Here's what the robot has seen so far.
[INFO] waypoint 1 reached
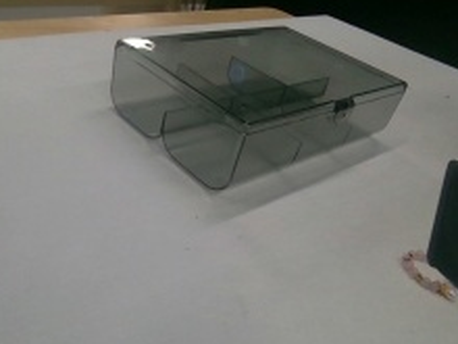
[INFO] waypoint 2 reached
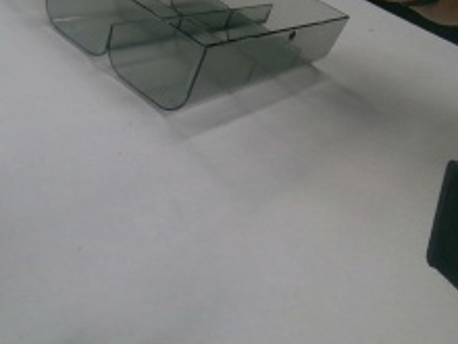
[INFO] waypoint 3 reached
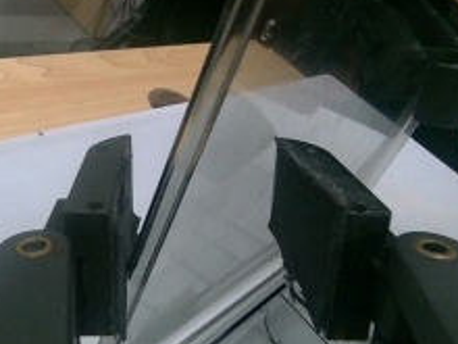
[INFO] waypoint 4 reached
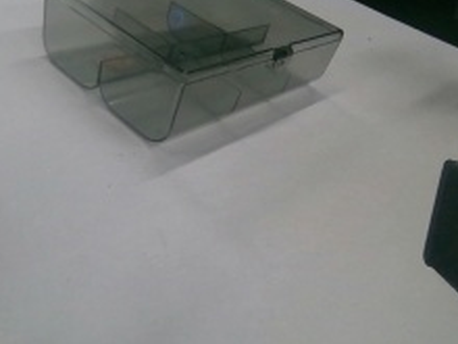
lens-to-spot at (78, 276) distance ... 173 millimeters
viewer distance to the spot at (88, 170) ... 222 millimeters
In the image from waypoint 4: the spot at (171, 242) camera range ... 204 millimeters
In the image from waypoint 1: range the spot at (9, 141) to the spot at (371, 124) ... 260 millimeters
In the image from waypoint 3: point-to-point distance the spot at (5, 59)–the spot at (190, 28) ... 1097 millimeters
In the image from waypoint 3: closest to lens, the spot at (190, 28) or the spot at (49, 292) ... the spot at (49, 292)
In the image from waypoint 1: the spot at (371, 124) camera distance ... 360 millimeters
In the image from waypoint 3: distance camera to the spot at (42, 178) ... 234 millimeters
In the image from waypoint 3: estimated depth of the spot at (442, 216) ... 431 millimeters
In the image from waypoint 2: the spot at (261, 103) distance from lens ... 298 millimeters
